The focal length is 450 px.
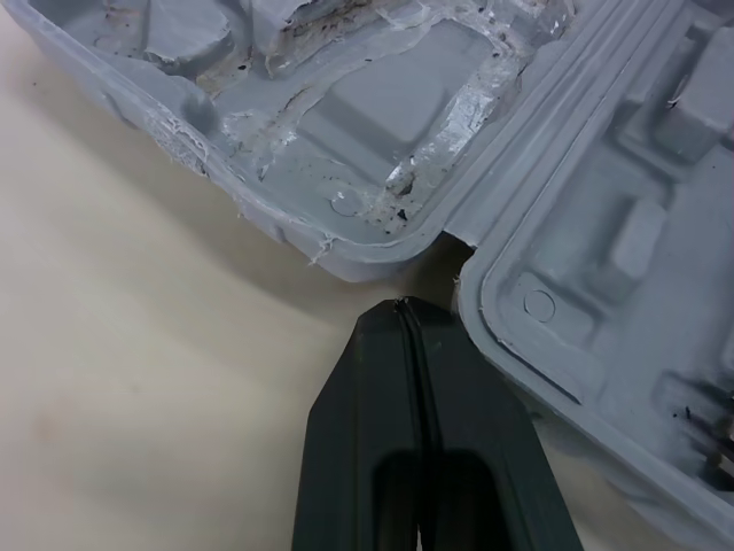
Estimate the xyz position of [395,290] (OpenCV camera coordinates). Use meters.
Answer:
(0.008, 0.003, 0.107)

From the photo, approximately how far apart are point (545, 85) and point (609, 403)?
0.08 meters

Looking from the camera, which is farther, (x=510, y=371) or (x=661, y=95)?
(x=661, y=95)

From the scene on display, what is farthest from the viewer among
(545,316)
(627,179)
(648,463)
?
(627,179)

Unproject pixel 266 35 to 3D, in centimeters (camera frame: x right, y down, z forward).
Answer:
(-2.4, -6.2, 11.4)

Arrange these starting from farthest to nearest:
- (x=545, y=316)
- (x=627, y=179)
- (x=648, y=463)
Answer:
(x=627, y=179) > (x=545, y=316) > (x=648, y=463)

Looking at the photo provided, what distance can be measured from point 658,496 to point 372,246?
0.214ft

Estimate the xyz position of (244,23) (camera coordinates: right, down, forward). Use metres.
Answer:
(-0.029, -0.065, 0.114)

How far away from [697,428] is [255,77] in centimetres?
13.2

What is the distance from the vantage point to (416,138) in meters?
0.11

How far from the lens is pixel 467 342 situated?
0.237ft

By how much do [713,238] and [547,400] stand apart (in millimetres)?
81

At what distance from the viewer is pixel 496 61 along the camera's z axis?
13.2 cm

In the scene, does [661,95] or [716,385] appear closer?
[716,385]

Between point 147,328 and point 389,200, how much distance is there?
2.48 inches

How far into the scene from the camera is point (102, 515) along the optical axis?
0.09m

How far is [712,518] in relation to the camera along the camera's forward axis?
7.0cm

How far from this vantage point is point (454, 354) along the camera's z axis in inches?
2.73

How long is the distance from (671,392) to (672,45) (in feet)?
0.35

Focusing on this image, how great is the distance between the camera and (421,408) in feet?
0.21

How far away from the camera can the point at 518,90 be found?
4.65 inches

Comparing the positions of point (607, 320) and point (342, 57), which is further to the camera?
point (342, 57)

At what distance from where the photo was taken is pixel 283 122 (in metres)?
0.11
